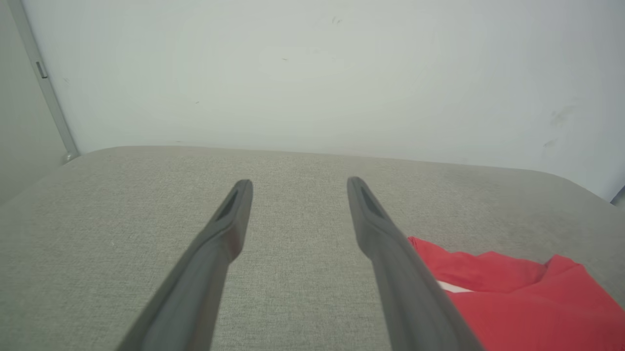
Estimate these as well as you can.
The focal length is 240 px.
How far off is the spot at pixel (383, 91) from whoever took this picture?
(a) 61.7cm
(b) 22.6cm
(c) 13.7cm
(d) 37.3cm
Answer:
a
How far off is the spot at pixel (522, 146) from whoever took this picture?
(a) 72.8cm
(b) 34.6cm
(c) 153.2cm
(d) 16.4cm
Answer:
a
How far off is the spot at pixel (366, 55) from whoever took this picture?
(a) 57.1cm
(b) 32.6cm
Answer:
a
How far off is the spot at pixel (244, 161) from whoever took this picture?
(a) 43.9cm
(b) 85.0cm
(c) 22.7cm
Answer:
a
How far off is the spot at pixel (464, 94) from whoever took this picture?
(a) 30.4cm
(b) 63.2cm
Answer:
b
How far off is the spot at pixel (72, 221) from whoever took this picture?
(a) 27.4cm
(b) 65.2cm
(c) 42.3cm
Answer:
a
